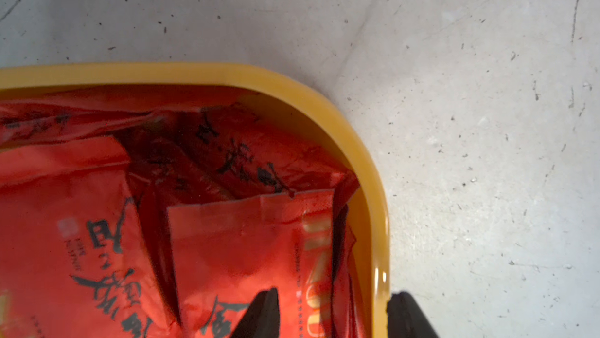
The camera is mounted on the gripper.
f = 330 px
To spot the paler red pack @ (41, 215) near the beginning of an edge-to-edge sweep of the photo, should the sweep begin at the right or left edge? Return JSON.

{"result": "left"}

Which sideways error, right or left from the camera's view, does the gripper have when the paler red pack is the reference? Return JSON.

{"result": "right"}

